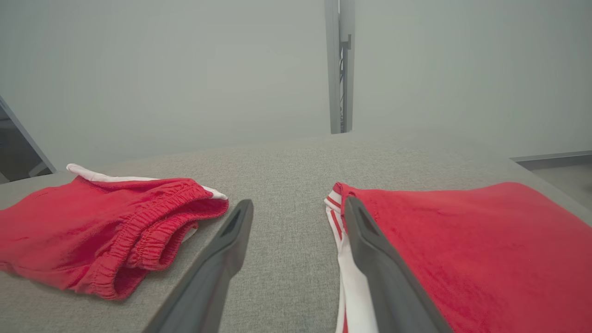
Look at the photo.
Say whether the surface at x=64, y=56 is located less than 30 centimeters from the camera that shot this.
No.
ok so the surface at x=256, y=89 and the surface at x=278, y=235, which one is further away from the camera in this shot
Between the surface at x=256, y=89 and the surface at x=278, y=235, the greater distance from the camera belongs to the surface at x=256, y=89.
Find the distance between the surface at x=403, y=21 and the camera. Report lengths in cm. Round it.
From the look of it, the surface at x=403, y=21 is 55 centimeters from the camera.
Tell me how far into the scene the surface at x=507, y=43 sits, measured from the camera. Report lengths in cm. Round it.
The distance between the lens and the surface at x=507, y=43 is 57 centimeters.
